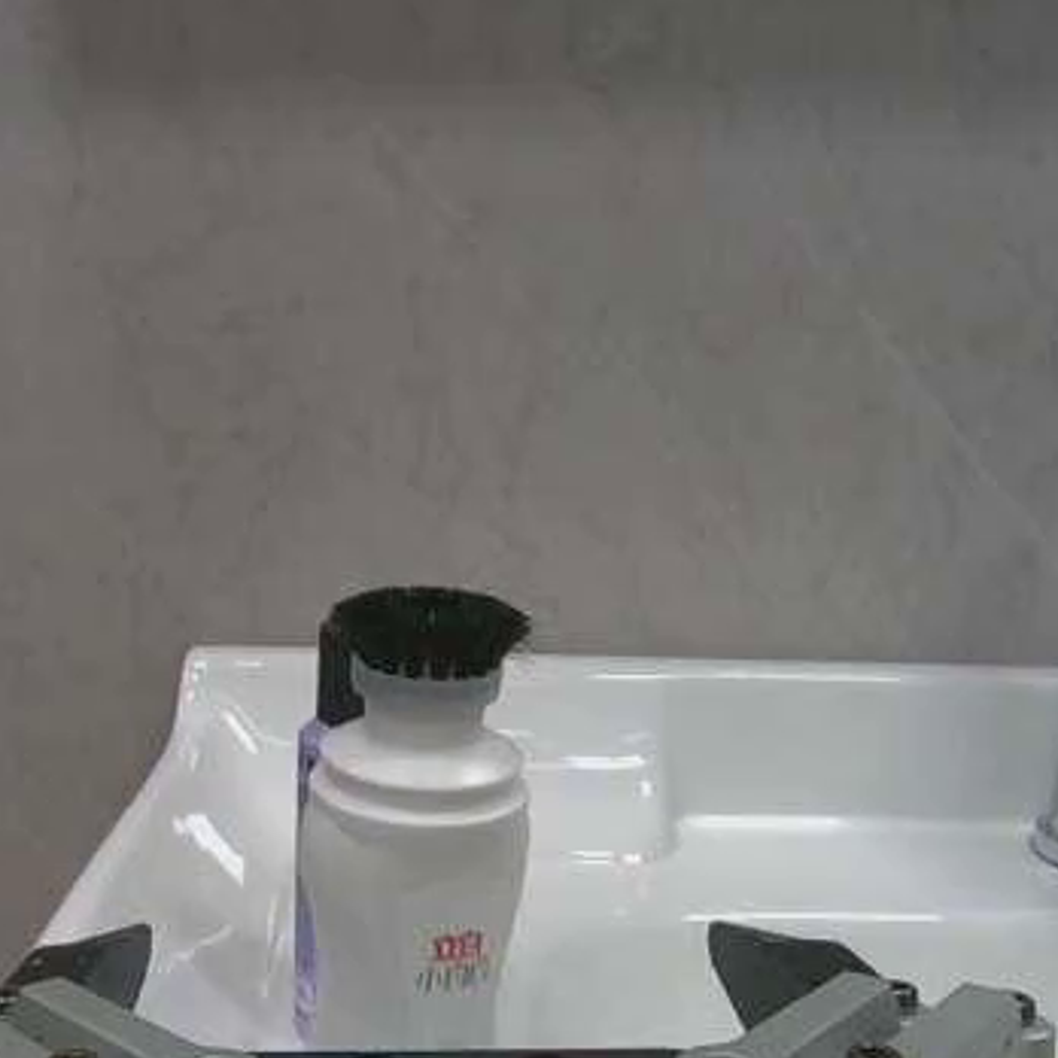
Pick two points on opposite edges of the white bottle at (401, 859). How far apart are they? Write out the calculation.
Actual span ≈ 4.0 cm
Opposite edges: (302, 850), (520, 870)
Apparent span = √((520 − 302)² + (870 − 850)²) = 219 px
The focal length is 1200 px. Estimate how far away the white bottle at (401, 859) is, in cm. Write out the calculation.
Distance from the camera = focal length × actual span / apparent span = 1200 × 4.0 / 219 = 21.9 cm
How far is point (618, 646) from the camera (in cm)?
55.0
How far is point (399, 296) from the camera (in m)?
0.517
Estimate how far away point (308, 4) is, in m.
0.492
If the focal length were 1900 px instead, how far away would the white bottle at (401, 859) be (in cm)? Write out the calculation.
Distance from the camera = focal length × actual span / apparent span = 1900 × 4.0 / 219 = 34.7 cm
